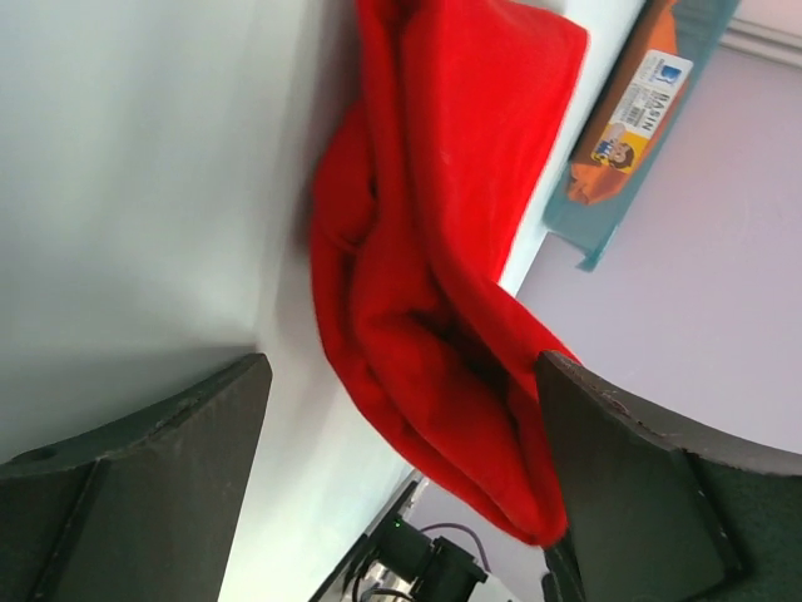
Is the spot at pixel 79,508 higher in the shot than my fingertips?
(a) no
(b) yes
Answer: (a)
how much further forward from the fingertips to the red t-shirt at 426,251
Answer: 1.3 cm
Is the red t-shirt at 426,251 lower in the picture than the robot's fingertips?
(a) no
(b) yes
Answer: (a)
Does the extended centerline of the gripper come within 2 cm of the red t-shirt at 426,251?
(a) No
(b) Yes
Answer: (a)
